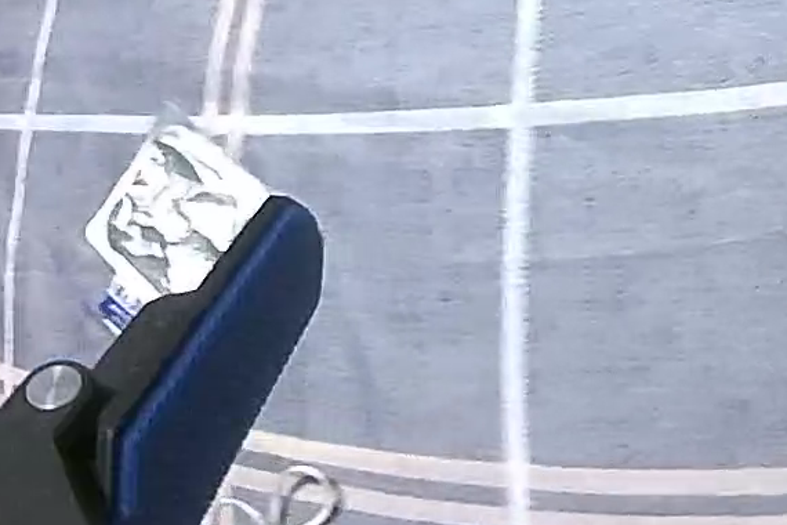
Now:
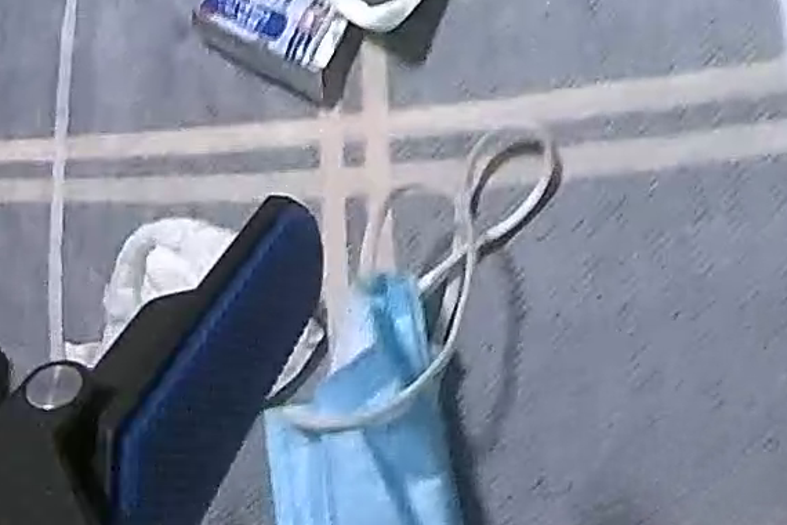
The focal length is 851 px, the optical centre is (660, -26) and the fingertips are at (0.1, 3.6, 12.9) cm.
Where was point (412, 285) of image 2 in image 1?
out of view
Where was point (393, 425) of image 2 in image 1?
out of view
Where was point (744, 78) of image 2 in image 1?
[472, 470]
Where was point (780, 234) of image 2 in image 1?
out of view
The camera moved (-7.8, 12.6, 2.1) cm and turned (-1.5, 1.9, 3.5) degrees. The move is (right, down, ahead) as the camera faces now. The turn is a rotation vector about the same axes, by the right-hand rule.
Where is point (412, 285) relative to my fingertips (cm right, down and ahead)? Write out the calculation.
In image 1: out of view, so can't triangulate
Depth ≈ 19.1 cm
Right of the camera ≈ -6.0 cm
Down from the camera ≈ 7.6 cm
Offset = (right, down, depth) - fingertips = (-6.0, 7.6, 19.1) - (0.1, 3.6, 12.9) = (-6.1, 4.0, 6.2) cm
Would closing now pinch that exact spot? no
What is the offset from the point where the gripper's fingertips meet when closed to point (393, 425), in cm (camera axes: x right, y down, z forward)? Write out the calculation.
In image 1: out of view, so can't triangulate
Depth ≈ 16.5 cm
Right of the camera ≈ -6.0 cm
Down from the camera ≈ 10.2 cm
Offset = (right, down, depth) - fingertips = (-6.0, 10.2, 16.5) - (0.1, 3.6, 12.9) = (-6.1, 6.6, 3.6) cm
Would closing now pinch that exact spot? no
